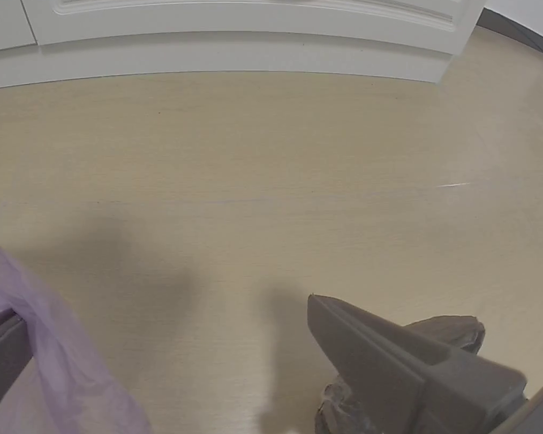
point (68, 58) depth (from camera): 32 cm
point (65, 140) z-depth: 30 cm
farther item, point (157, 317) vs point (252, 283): point (252, 283)
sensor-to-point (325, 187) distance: 36 cm
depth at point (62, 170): 28 cm
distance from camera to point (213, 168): 33 cm
